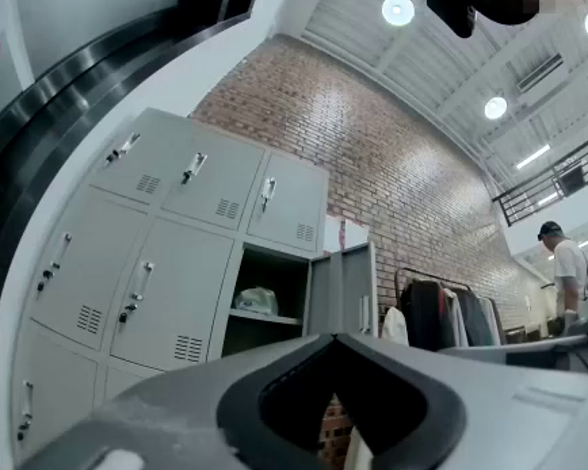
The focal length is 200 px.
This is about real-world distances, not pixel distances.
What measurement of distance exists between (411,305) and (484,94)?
497.1 centimetres

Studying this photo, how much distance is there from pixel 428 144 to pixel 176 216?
359.0 centimetres

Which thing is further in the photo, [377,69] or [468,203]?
[377,69]

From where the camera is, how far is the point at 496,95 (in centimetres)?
250.1

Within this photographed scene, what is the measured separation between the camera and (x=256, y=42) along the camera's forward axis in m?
1.980

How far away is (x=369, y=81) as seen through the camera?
9.461 feet

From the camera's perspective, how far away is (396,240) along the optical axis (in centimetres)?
149.5

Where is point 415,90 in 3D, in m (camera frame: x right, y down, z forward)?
(2.345, -2.932, 3.102)

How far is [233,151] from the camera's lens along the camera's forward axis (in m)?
0.791

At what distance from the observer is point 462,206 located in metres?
2.303

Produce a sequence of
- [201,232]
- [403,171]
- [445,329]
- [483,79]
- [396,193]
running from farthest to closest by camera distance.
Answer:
[483,79] > [403,171] > [396,193] > [445,329] > [201,232]

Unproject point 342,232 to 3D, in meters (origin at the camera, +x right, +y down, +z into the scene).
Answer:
(0.317, -0.017, 1.326)

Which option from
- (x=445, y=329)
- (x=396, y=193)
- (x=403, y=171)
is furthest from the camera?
(x=403, y=171)

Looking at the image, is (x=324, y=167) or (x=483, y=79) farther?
(x=483, y=79)

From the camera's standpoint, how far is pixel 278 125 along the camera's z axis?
155.1 centimetres

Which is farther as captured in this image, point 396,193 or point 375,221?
point 396,193

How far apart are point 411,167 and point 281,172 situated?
1.980 metres

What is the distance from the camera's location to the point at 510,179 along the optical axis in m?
3.681

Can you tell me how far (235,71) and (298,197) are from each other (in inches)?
71.61

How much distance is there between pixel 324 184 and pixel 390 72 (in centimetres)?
389.7

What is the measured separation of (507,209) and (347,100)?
13.207ft

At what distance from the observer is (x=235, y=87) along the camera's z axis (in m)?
1.579

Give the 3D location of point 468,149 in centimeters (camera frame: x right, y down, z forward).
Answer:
(409.0, -205.0, 359.6)
